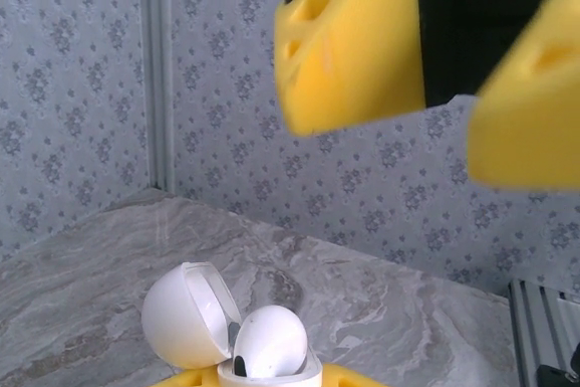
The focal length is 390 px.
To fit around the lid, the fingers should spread 0.020 metres.
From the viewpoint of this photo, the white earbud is 0.075 metres away.
